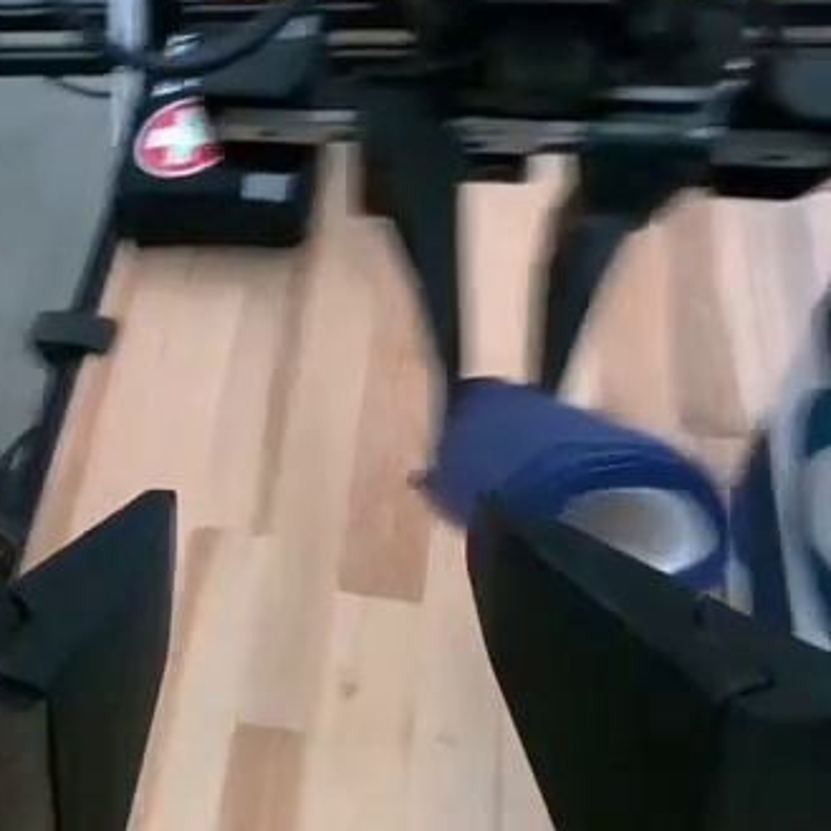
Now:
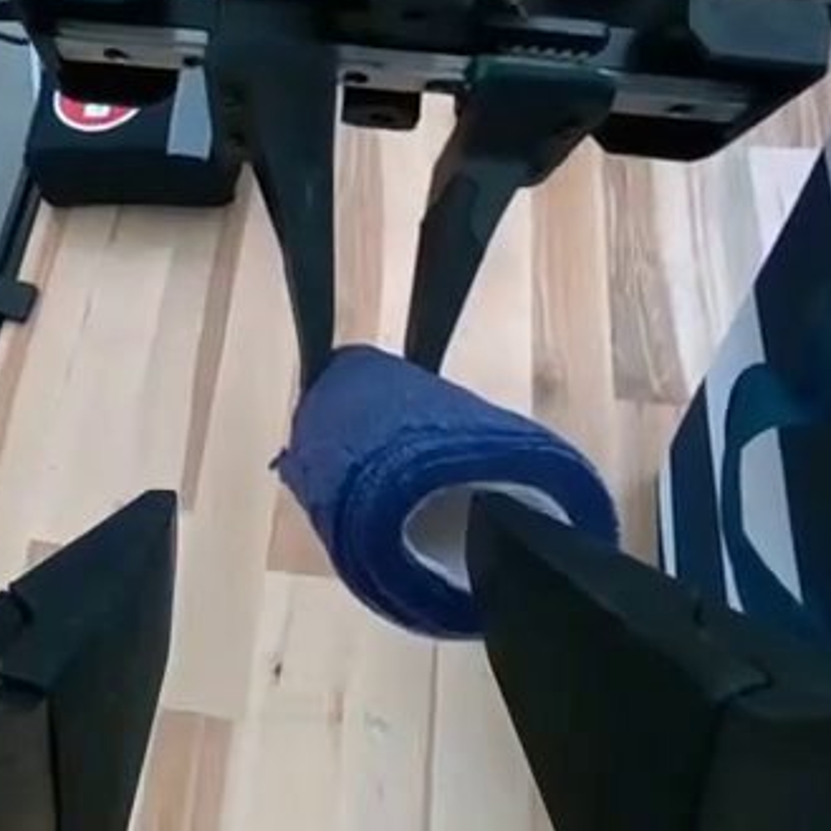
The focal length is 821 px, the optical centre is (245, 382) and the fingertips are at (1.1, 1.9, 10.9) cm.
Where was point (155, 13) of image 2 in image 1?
[301, 98]
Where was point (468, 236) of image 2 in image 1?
[582, 277]
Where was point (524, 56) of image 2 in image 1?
[629, 121]
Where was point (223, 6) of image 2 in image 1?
[363, 90]
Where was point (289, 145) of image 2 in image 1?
[430, 205]
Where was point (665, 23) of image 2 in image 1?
[755, 89]
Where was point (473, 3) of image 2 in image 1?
[588, 81]
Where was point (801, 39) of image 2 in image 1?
out of view
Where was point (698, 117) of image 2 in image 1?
[791, 164]
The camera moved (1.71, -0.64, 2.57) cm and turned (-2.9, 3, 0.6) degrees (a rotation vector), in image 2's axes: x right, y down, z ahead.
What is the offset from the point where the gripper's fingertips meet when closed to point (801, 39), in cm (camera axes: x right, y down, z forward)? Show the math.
In image 1: out of view, so can't triangulate
Depth ≈ 18.1 cm
Right of the camera ≈ 12.4 cm
Down from the camera ≈ -7.7 cm
Offset = (right, down, depth) - fingertips = (12.4, -7.7, 18.1) - (1.1, 1.9, 10.9) = (11.3, -9.6, 7.2) cm
Between the fingers? no
